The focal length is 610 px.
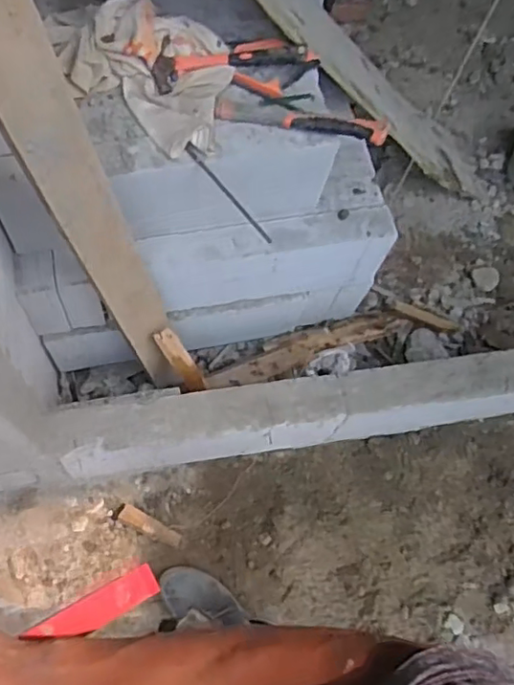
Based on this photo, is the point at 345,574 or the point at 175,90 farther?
the point at 345,574

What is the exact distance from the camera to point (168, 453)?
122.8cm

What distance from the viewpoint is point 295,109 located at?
1.09 metres

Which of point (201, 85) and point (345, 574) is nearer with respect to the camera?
point (201, 85)

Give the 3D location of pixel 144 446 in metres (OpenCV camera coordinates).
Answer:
(-0.233, 0.213, 1.219)

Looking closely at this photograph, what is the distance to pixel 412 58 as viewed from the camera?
2.16 m

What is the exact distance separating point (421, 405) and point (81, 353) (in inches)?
30.83

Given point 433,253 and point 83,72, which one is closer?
point 83,72

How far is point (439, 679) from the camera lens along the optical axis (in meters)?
0.35

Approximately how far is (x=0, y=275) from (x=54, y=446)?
359 millimetres

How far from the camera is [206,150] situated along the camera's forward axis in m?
1.02

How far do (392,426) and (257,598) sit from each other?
0.49 metres

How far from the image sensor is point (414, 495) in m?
1.49

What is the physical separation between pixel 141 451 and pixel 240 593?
0.41 meters

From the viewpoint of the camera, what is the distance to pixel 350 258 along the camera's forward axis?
1310mm

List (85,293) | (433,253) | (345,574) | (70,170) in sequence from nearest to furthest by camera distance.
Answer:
1. (70,170)
2. (85,293)
3. (345,574)
4. (433,253)

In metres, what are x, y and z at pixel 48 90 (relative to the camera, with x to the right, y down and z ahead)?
(-0.246, -0.296, 0.695)

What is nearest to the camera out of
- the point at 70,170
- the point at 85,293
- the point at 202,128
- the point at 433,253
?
the point at 70,170

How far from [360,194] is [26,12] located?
2.639 ft

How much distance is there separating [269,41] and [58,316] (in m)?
0.65

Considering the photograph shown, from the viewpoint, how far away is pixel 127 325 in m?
1.15

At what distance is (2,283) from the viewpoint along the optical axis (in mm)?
1023

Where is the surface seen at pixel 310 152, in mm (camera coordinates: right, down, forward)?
(92, -337, 1102)
